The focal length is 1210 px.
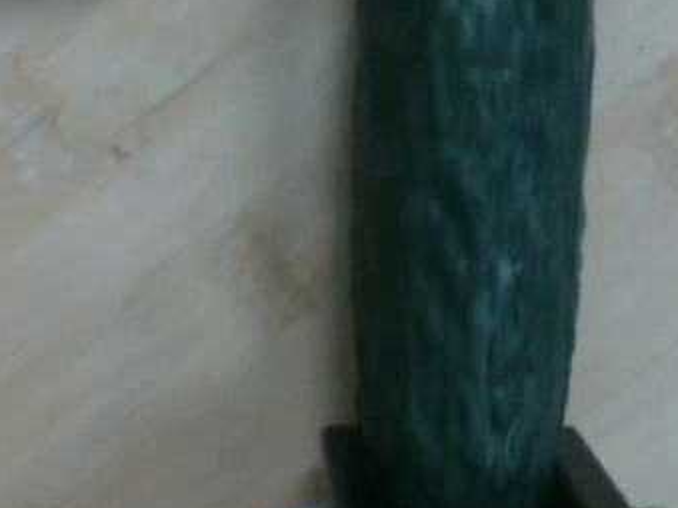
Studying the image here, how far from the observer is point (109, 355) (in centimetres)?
20.3

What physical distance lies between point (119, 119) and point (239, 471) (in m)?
0.063

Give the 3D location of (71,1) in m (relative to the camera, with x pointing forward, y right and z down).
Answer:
(0.203, -0.045, -0.043)

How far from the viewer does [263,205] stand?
0.205 m

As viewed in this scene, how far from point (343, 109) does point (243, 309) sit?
1.50 inches

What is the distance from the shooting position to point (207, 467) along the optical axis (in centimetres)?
20.3

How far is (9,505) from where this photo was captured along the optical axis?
0.661 ft

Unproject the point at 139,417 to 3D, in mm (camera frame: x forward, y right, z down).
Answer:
(203, -34, 28)

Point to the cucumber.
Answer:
[479, 199]

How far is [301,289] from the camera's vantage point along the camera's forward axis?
204 millimetres

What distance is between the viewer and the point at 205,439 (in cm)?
20.3

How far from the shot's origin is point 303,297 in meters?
0.204

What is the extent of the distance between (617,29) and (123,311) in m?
0.097

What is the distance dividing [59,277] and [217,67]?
4.5 cm

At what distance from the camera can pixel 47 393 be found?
202 millimetres
